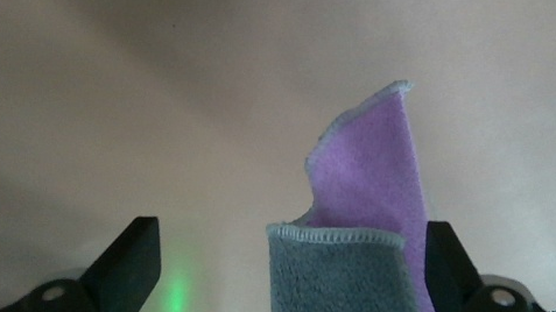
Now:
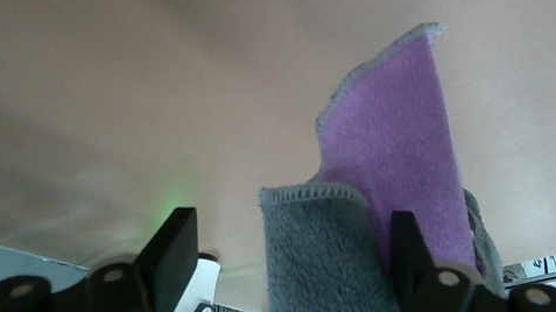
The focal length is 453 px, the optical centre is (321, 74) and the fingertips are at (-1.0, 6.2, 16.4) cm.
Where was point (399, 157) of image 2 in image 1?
[381, 196]
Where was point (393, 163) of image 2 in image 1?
[376, 201]
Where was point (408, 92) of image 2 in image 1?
[387, 139]
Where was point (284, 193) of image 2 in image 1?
[288, 229]
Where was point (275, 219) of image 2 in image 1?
[280, 251]
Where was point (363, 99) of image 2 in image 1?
[349, 142]
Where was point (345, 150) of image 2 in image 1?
[332, 188]
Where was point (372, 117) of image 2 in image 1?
[357, 158]
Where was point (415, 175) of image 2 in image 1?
[396, 212]
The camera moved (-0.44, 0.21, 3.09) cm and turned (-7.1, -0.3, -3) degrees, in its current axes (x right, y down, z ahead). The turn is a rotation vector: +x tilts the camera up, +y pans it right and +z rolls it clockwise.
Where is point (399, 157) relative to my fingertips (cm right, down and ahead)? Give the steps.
In image 1: (381, 196)
Lens distortion: small
With the camera's turn undone = (381, 196) rotated by (7.1, 0.3, 3) degrees = (377, 140)
Parallax in x = 377 - 399 = -22 px
Pixels from centre = 377 - 321 = 56 px
Depth = (focal length * move right - pixels from centre * move ahead) / parallax = (453 * (-0.44) - 56 * 3.09) / (-22) = (-199.32 - 173.04) / (-22) = -372.36 / (-22) = 16.9 cm
Right of the camera = (x - centre x) * depth / focal length = (399 - 321) * 16.9 / 453 = 2.9 cm
Down from the camera = (y - centre y) * depth / focal length = (157 - 74) * 16.9 / 453 = 3.1 cm
From the fingertips = (right, down, depth) - fingertips = (2.9, 3.1, 16.9) - (-1.0, 6.2, 16.4) = (3.9, -3.1, 0.5) cm
Would closing now pinch that exact spot? no
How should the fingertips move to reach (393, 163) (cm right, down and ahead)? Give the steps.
In image 1: (376, 201)
Lens distortion: small
With the camera's turn undone = (376, 201) rotated by (7.1, 0.3, 3) degrees = (372, 145)
Parallax in x = 372 - 393 = -21 px
Pixels from centre = 372 - 321 = 51 px
Depth = (focal length * move right - pixels from centre * move ahead) / parallax = (453 * (-0.44) - 51 * 3.09) / (-21) = (-199.32 - 157.59) / (-21) = -356.91 / (-21) = 17.0 cm
Right of the camera = (x - centre x) * depth / focal length = (393 - 321) * 17.0 / 453 = 2.7 cm
Down from the camera = (y - centre y) * depth / focal length = (163 - 74) * 17.0 / 453 = 3.3 cm
From the fingertips = (right, down, depth) - fingertips = (2.7, 3.3, 17.0) - (-1.0, 6.2, 16.4) = (3.7, -2.9, 0.6) cm
Would closing now pinch that exact spot? no
